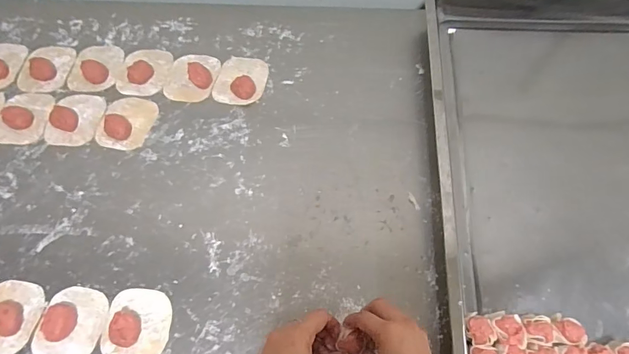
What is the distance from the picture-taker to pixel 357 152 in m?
0.555

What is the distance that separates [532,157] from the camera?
0.571 m

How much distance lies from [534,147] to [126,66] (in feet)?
2.002

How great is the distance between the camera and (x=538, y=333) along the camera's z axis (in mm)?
419

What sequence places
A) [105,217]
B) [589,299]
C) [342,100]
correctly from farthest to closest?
[342,100], [105,217], [589,299]

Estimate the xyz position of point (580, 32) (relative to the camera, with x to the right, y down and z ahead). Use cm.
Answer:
(45.0, -24.5, 67.6)

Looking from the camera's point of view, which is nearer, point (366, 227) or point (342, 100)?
point (366, 227)

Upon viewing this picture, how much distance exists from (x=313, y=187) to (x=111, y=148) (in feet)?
0.925

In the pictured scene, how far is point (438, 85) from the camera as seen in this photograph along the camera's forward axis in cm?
54.1

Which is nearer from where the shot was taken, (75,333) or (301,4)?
(75,333)

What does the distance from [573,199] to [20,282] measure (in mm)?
702

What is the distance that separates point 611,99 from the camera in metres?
0.624

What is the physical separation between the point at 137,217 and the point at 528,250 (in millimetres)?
492

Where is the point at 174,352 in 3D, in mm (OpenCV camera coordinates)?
(-157, 198, 462)

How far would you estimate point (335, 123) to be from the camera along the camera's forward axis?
1.881ft

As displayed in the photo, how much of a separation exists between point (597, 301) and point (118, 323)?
1.793ft

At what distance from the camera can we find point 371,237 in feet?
1.661

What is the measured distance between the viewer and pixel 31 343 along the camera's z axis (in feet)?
1.536

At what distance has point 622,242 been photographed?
498 millimetres

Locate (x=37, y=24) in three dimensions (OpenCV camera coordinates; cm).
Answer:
(-43.0, -23.7, 65.6)

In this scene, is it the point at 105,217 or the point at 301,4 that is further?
the point at 301,4

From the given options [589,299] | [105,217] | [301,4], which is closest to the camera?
[589,299]

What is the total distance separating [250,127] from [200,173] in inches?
3.71
